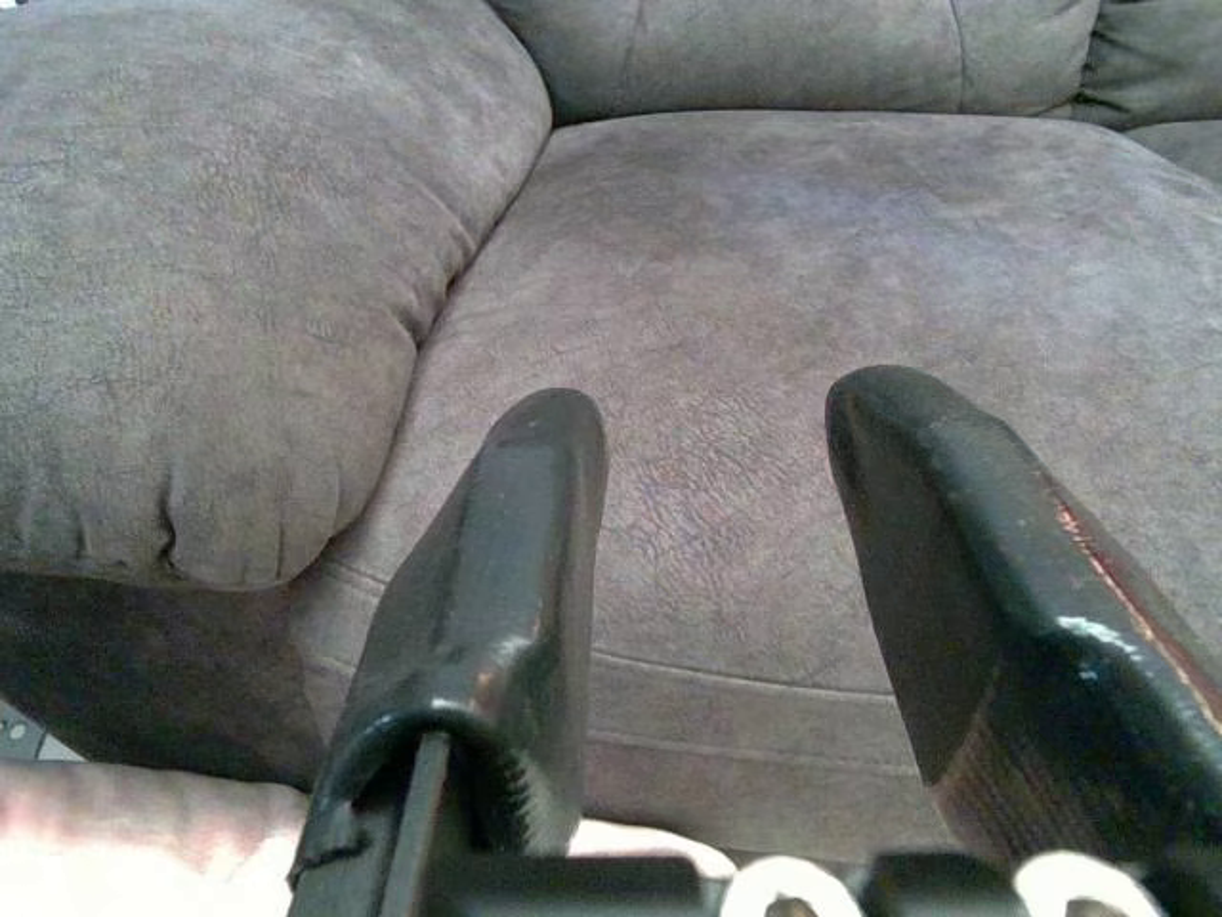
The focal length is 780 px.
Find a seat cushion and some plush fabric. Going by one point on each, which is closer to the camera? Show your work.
Seat cushion: at (690, 268), depth ≈ 38.9 cm
Plush fabric: at (613, 58), depth ≈ 59.7 cm
Compare the depths: 38.9 < 59.7
Closer to the camera: seat cushion
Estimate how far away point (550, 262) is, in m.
0.407
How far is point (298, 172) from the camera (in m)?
0.315
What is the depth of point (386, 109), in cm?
39.2
